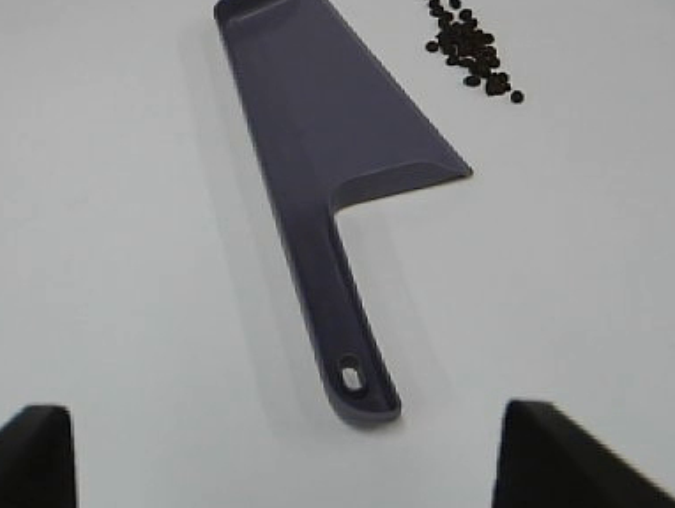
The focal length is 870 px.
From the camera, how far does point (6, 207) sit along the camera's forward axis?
1.653 ft

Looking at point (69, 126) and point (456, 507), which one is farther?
point (69, 126)

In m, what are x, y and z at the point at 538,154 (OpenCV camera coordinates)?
(0.117, -0.058, 0.518)

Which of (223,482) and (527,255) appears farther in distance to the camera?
(527,255)

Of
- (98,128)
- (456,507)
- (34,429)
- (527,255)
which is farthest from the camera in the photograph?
(98,128)

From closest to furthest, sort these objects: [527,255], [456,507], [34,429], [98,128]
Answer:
[34,429]
[456,507]
[527,255]
[98,128]

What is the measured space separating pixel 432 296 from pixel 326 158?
114mm

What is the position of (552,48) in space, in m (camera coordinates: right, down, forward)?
(0.140, -0.134, 0.579)

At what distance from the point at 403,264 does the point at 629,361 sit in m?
0.120

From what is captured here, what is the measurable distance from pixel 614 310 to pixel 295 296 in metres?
0.159

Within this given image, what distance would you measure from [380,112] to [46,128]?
0.699 ft

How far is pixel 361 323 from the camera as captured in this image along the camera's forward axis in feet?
1.446

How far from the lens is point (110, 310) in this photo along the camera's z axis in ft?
1.490

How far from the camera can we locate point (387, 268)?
18.37 inches

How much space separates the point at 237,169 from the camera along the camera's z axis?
51.9 centimetres

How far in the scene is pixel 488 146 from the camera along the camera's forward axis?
523mm

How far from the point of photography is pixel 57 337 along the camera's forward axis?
0.444 meters

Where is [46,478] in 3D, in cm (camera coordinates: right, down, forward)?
(-3.5, 2.7, 10.4)

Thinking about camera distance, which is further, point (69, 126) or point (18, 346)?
point (69, 126)

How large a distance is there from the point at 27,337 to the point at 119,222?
0.283 ft

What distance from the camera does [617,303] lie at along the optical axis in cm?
44.8

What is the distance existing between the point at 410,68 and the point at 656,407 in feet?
0.883

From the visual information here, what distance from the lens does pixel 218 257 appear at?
476 millimetres
